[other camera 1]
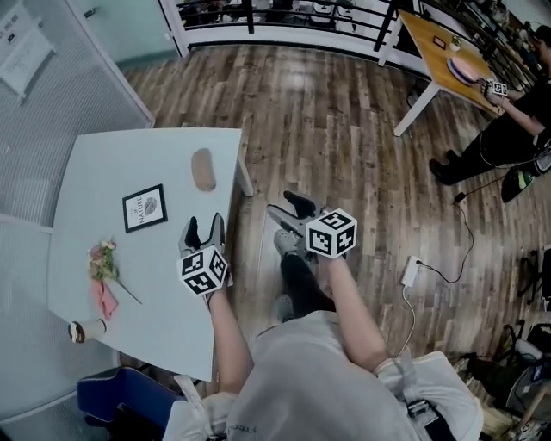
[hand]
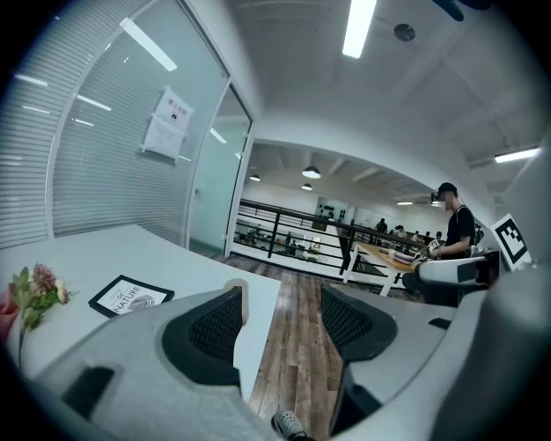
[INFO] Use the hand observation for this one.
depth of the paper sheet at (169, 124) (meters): 0.69
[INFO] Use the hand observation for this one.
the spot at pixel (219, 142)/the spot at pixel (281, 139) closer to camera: spot at pixel (219, 142)
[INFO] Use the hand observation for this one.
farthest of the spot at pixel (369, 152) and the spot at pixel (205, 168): spot at pixel (369, 152)
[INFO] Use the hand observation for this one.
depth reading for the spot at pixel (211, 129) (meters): 1.12
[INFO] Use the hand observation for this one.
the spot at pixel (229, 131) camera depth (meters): 1.53
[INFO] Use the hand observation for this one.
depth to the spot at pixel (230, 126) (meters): 1.50
